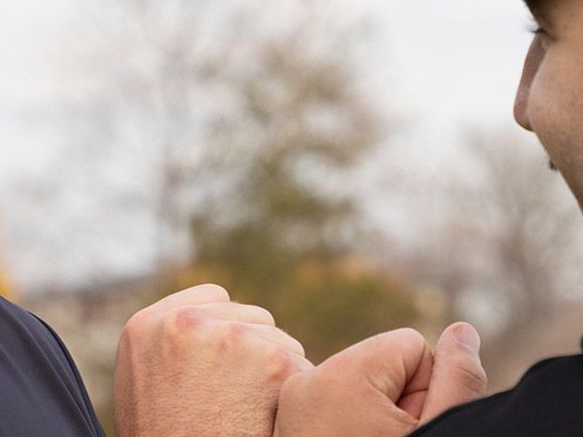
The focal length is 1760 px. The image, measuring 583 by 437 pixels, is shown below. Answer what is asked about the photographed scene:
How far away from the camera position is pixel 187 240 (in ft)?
112

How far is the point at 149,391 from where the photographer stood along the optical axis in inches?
96.2

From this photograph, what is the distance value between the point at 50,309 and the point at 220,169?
4.49 metres

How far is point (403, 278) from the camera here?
33634mm

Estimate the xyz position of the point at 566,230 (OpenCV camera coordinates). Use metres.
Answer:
(5.33, 0.23, 34.52)

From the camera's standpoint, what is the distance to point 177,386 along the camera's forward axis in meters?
2.41

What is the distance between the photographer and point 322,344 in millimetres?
28612

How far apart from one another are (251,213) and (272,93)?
11.7 feet

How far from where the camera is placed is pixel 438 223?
35.9 metres

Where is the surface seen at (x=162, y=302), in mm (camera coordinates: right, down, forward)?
(-188, 122, 2549)

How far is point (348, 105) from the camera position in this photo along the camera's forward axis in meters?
35.9

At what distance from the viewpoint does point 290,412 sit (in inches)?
87.5

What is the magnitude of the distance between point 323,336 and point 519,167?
337 inches

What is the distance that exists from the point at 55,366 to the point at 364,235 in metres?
31.3

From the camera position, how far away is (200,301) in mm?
2554

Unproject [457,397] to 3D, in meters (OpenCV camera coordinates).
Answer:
(0.20, 0.21, 2.13)

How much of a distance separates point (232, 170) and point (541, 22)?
33.2 metres

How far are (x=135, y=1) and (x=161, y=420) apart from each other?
36532mm
